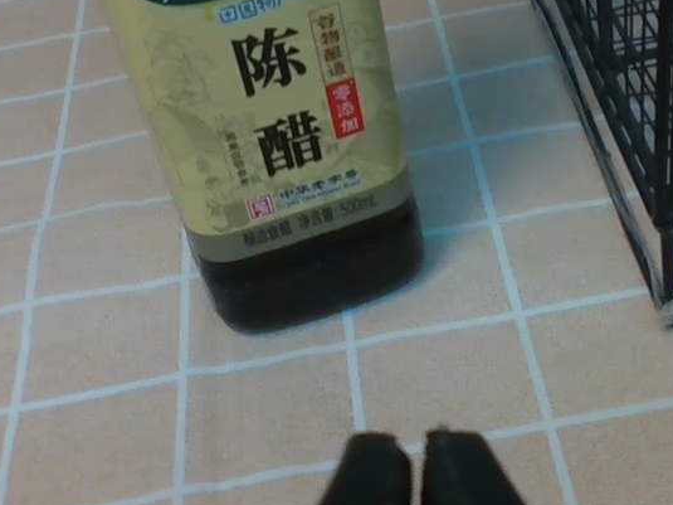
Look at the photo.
**What's the z-distance of the tall bottle seen at (261, 57) from the camera?
a: 46 centimetres
b: 14 centimetres
c: 26 centimetres**
c

**Say the depth of the point at (473, 217).
a: 35 centimetres
b: 52 centimetres**
a

**Which of the point at (381, 249) and the point at (515, 122) is at the front, depth-wise?
a: the point at (515, 122)
b: the point at (381, 249)**
b

**At what distance from the camera does the point at (306, 351) appear?
a: 15 centimetres
b: 32 centimetres**
b

